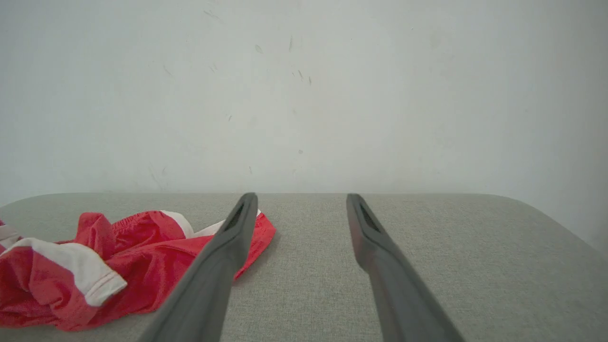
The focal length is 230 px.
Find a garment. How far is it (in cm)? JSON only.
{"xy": [100, 277], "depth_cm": 19.6}
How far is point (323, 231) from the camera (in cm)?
32.6
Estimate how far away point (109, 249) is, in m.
0.231
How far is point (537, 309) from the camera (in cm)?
20.9
